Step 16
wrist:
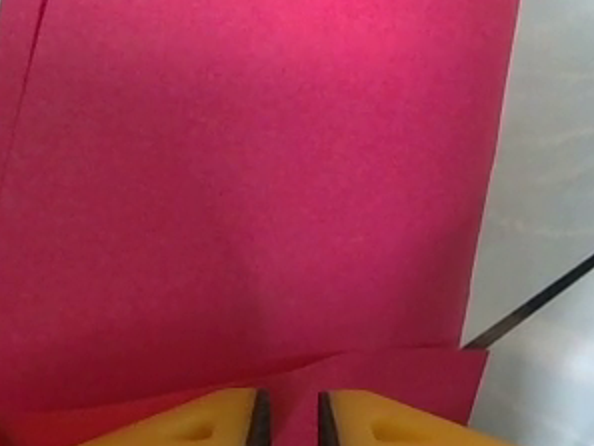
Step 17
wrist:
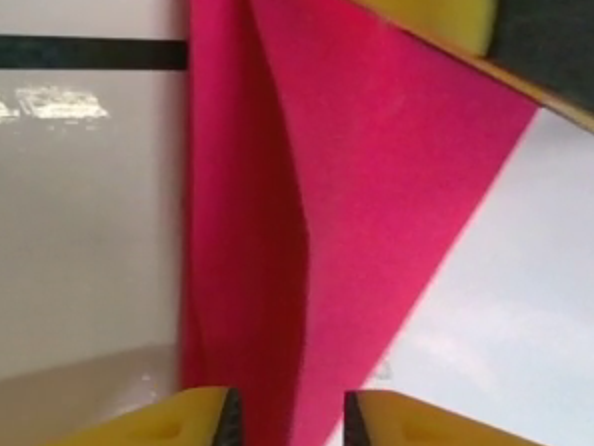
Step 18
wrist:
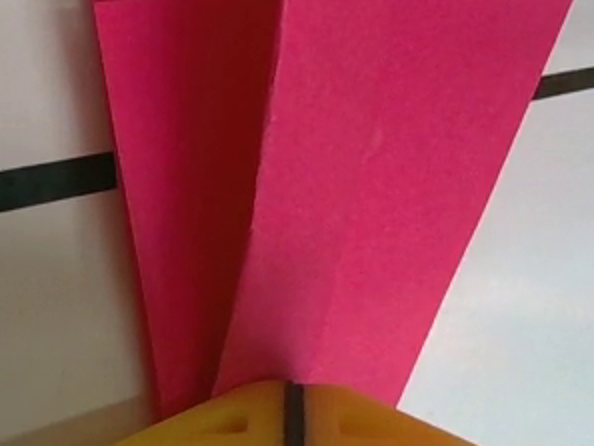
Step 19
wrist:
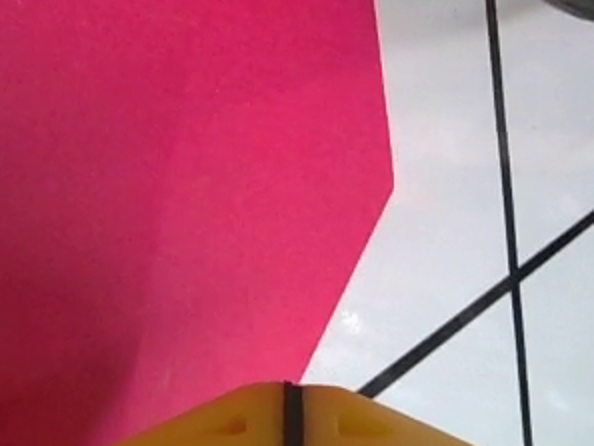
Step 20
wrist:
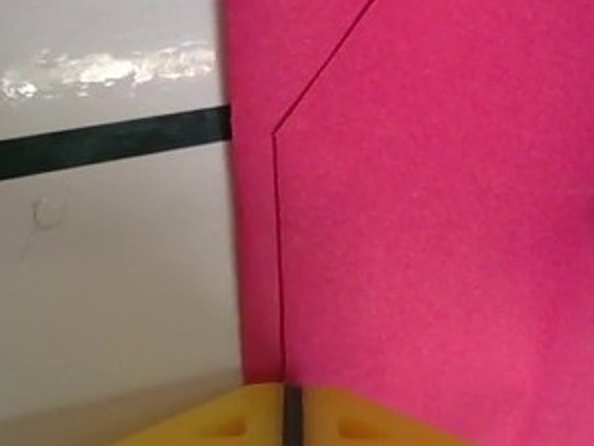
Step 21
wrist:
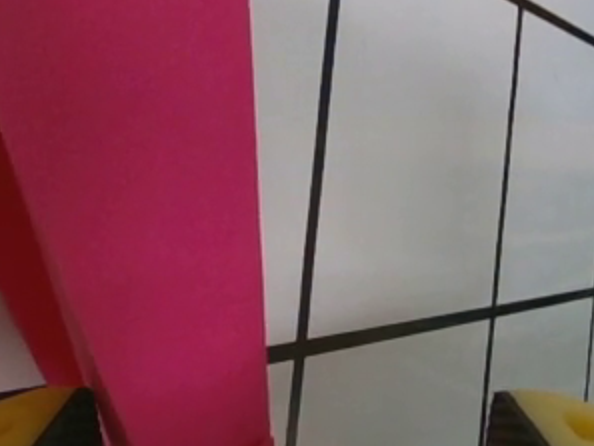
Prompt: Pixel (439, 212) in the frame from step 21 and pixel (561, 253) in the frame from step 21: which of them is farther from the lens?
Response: pixel (561, 253) in the frame from step 21

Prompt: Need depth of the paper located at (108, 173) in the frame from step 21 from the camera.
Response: around 13 cm

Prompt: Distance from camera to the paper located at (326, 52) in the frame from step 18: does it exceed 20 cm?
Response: no

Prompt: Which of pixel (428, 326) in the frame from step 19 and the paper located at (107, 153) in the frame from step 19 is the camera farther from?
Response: pixel (428, 326) in the frame from step 19

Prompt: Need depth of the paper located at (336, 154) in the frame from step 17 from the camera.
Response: around 12 cm

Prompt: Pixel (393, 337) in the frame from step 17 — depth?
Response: around 14 cm

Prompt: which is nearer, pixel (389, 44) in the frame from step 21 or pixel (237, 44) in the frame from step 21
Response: pixel (237, 44) in the frame from step 21

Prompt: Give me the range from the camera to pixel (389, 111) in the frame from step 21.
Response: around 20 cm

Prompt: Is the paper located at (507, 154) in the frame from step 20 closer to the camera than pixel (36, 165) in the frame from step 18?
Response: no

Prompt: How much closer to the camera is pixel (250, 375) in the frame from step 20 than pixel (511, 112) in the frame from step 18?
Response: 3 cm

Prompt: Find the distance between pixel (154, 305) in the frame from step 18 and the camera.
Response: around 9 cm

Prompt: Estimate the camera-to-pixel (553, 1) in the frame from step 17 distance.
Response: around 7 cm

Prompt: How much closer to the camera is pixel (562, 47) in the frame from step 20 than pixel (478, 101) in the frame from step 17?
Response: 4 cm

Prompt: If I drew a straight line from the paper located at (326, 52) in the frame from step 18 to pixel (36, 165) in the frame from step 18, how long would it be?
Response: around 4 cm

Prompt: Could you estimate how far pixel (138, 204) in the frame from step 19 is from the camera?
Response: around 11 cm

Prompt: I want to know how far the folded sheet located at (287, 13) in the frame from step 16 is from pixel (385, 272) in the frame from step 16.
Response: around 5 cm

